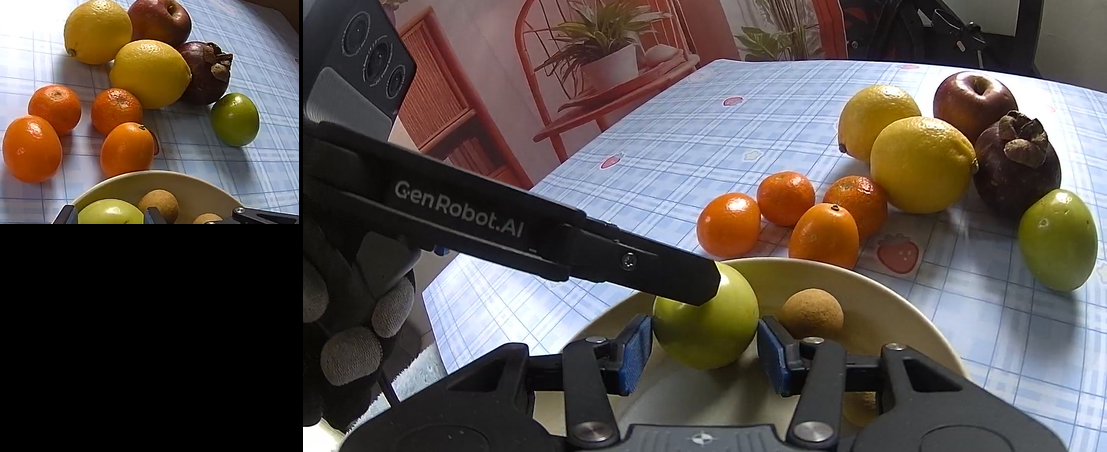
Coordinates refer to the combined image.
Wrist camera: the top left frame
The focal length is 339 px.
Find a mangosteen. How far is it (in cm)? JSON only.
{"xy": [207, 73], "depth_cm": 28.3}
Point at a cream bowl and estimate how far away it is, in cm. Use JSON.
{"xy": [189, 185], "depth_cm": 22.9}
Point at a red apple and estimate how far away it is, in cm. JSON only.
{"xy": [160, 18], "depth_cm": 29.7}
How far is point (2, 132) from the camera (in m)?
0.226
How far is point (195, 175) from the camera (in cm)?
27.3
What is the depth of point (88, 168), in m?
0.237
